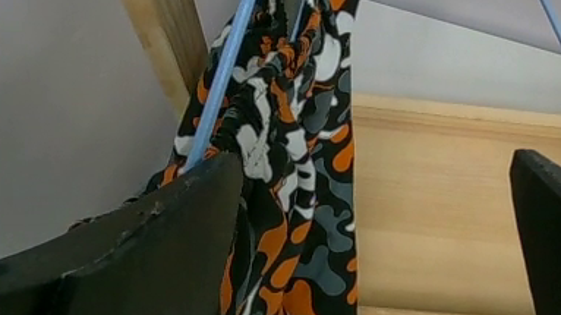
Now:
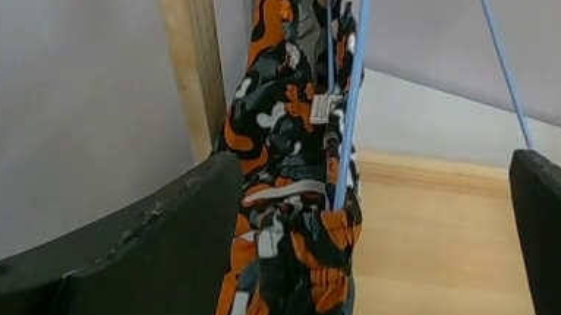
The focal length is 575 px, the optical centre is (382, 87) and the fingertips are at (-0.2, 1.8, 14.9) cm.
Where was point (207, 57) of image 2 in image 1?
[174, 6]
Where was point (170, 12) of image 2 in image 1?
out of view
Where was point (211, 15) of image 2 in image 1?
out of view
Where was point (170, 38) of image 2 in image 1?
out of view
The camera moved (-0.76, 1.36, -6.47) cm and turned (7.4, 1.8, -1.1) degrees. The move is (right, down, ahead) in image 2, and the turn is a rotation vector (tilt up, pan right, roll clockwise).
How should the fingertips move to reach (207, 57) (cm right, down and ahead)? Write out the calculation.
Match in image 1: (174, 6)
Lens distortion: small
With the camera's turn undone = (174, 6) rotated by (-7.4, -1.8, 1.1) degrees = (156, 76)
Disparity in x = 156 - 207 = -51 px
Pixels from centre = 156 - 382 = -226 px
Depth = (focal length * move right - pixels from centre * move ahead) / disparity = (575 * (-0.76) - (-226) * (-6.47)) / (-51) = (-437 - 1462.22) / (-51) = -1899.22 / (-51) = 37.2 cm
Right of the camera = (x - centre x) * depth / focal length = (207 - 382) * 37.2 / 575 = -11.3 cm
Down from the camera = (y - centre y) * depth / focal length = (57 - 87) * 37.2 / 575 = -1.9 cm
Offset = (right, down, depth) - fingertips = (-11.3, -1.9, 37.2) - (-0.2, 1.8, 14.9) = (-11.1, -3.7, 22.3) cm
Would closing now pinch that exact spot? no
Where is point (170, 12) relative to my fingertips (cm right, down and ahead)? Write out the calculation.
Match in image 1: out of view, so can't triangulate
Depth by eye: about 31.5 cm
Right of the camera = (x - centre x) * depth / focal length = (170 - 382) * 31.5 / 575 = -11.6 cm
Down from the camera = (y - centre y) * depth / focal length = (12 - 87) * 31.5 / 575 = -4.1 cm
Offset = (right, down, depth) - fingertips = (-11.6, -4.1, 31.5) - (-0.2, 1.8, 14.9) = (-11.4, -5.9, 16.6) cm
Would closing now pinch that exact spot? no
